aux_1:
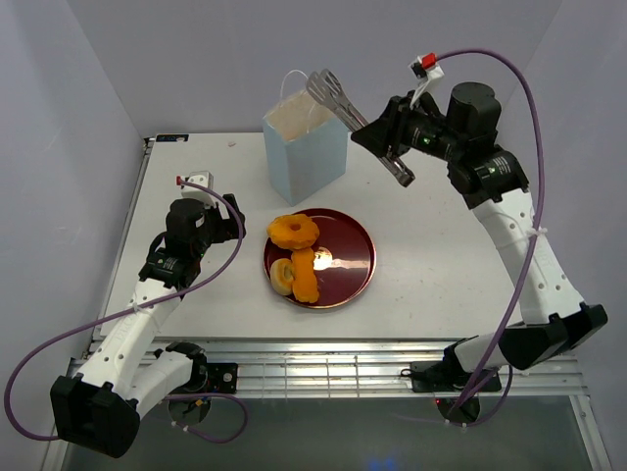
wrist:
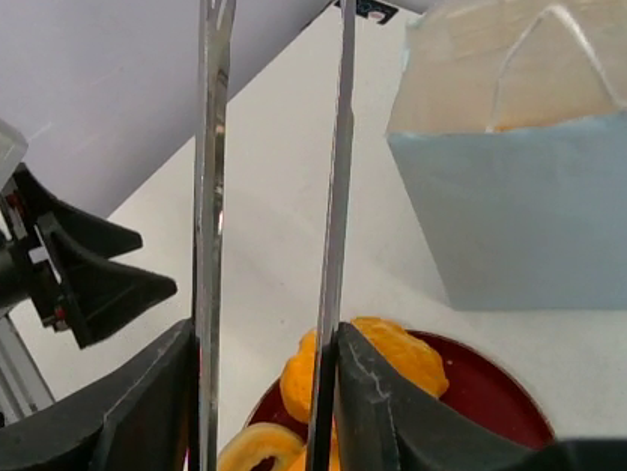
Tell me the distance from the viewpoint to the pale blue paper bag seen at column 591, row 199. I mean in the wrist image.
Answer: Roughly 39.6 cm.
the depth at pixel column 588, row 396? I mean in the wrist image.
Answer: Roughly 50.6 cm.
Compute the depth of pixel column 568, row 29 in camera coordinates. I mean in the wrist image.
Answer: Roughly 44.6 cm.
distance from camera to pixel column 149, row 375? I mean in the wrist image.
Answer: Roughly 10.1 cm.
